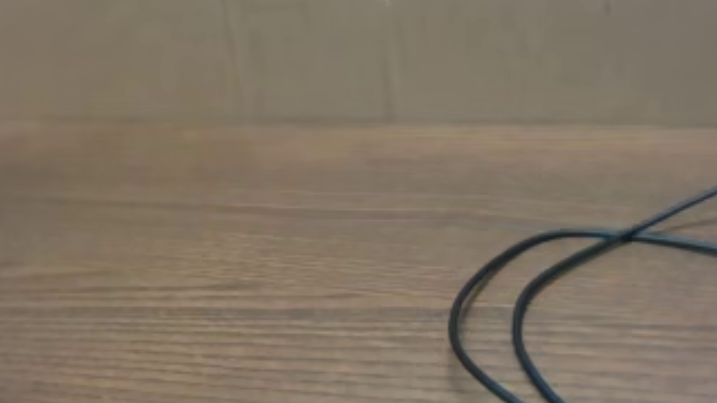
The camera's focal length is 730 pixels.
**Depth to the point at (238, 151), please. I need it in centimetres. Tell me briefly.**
The point at (238, 151) is at a depth of 64.1 centimetres.

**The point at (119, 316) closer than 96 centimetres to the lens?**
Yes.

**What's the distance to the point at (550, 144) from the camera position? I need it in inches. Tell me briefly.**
From where the picture was taken, the point at (550, 144) is about 22.8 inches away.

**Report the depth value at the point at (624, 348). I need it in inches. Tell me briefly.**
The point at (624, 348) has a depth from the camera of 14.6 inches.

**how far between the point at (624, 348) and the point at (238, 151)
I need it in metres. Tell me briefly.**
The distance from the point at (624, 348) to the point at (238, 151) is 0.380 metres.

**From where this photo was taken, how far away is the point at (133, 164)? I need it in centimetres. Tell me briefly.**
Looking through the camera, the point at (133, 164) is about 64.3 centimetres away.

